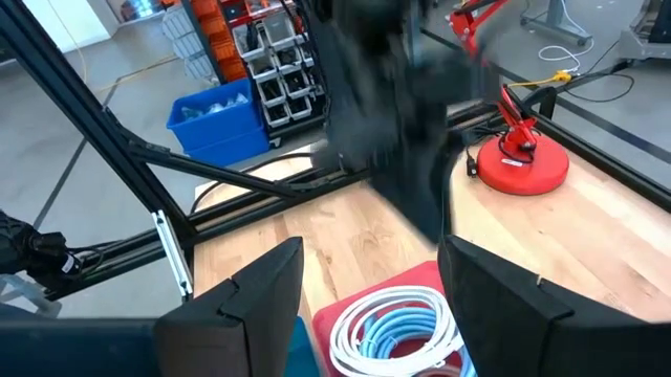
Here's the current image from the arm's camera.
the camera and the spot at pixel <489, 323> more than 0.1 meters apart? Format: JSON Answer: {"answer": false}
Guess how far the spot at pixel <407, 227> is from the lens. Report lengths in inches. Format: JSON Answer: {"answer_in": 22.8}
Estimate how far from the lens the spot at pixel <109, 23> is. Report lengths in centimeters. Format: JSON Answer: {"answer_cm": 460.1}
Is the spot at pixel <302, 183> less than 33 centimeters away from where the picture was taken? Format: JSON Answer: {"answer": false}
